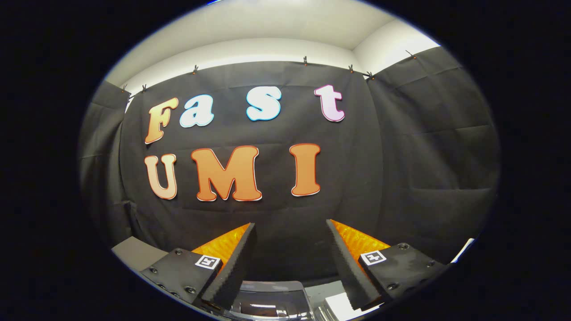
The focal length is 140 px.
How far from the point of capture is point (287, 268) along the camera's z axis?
738 millimetres

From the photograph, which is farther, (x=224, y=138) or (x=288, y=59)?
(x=288, y=59)

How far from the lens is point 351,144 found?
0.831 m

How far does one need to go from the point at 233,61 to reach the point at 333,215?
56.44 inches

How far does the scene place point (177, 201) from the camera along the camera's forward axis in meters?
0.652

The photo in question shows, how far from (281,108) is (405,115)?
0.835 m

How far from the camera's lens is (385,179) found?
0.819m

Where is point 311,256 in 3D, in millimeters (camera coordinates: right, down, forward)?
(151, 728, 772)

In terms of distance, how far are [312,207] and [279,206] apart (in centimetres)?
19.2

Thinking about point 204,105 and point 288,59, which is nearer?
point 204,105

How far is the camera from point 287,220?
75.9 centimetres

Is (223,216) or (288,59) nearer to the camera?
(223,216)

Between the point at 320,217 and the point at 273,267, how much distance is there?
1.777 feet

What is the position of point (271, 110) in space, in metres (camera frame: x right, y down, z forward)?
(-0.100, -0.343, 0.758)

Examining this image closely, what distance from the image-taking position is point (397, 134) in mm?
739

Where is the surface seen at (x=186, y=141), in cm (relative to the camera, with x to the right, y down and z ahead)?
(-60.4, -14.5, 67.0)

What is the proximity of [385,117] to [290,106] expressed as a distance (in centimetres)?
68.9

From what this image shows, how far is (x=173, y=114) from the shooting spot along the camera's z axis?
25.67 inches

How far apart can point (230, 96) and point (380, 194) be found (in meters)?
1.231

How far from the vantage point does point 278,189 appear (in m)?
0.755

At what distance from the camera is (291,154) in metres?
0.768
